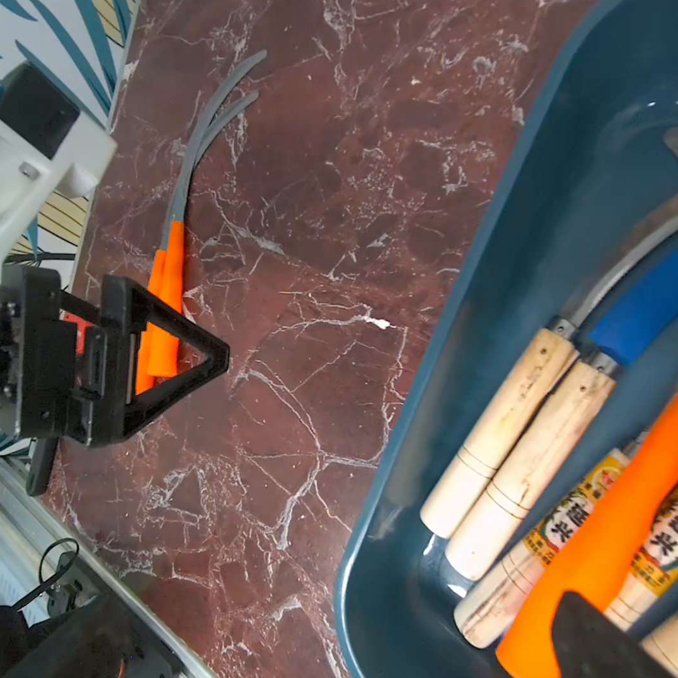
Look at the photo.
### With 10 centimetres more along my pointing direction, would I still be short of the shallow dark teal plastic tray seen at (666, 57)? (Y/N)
Y.

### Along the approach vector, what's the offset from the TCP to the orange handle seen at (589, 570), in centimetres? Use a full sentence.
The gripper's remaining advance to be level with the orange handle seen at (589, 570) is 7.7 centimetres.

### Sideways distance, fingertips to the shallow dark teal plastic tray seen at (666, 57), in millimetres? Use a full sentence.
To line the gripper up with the shallow dark teal plastic tray seen at (666, 57), it needs to move 160 millimetres right.

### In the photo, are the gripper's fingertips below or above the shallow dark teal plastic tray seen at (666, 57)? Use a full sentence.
In the photo, the gripper's fingertips are below the shallow dark teal plastic tray seen at (666, 57).

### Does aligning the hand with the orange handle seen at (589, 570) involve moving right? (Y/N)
Y.

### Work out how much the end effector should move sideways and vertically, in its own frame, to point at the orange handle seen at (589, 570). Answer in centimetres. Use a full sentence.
It's 11.6 centimetres right and 7.8 centimetres down in the gripper's frame.

